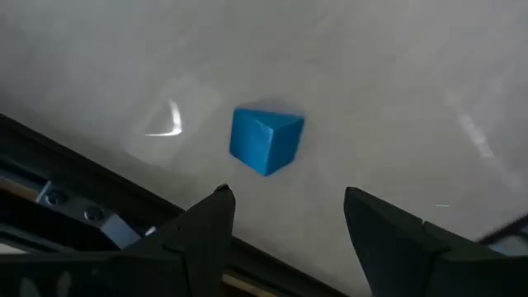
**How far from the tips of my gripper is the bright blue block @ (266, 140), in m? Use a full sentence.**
The bright blue block @ (266, 140) is located 0.051 m from the end effector's fingertips.

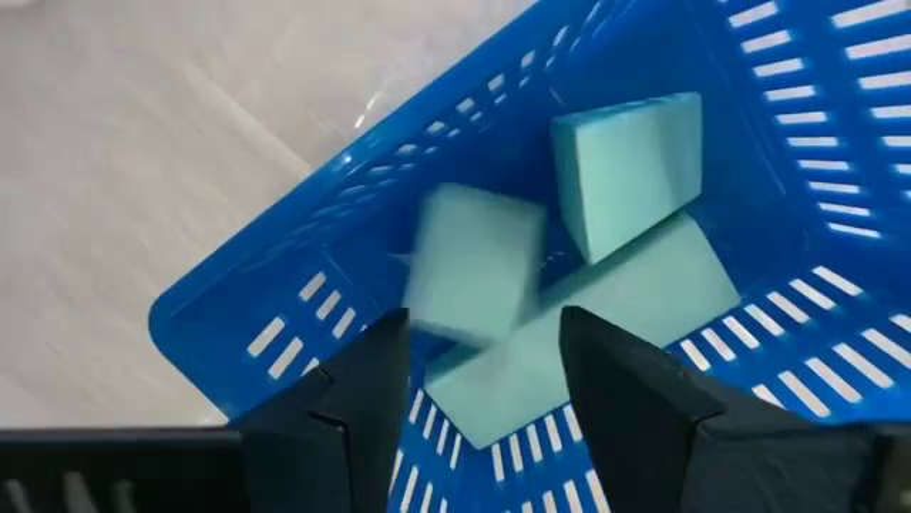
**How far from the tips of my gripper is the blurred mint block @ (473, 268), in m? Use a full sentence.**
The blurred mint block @ (473, 268) is located 0.025 m from the end effector's fingertips.

